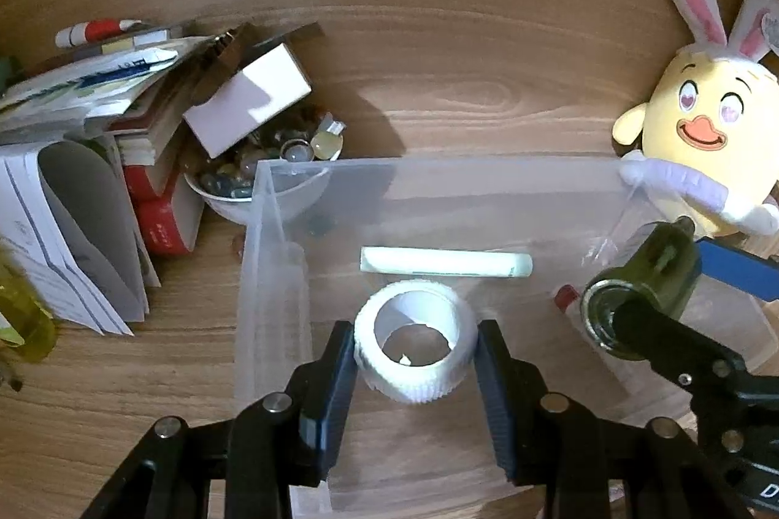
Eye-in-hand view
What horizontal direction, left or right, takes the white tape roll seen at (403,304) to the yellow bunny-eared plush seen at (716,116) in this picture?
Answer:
Right.
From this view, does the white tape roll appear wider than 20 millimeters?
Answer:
Yes.
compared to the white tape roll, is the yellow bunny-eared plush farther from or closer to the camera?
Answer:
Farther.
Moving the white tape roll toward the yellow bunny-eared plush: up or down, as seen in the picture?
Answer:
Up.
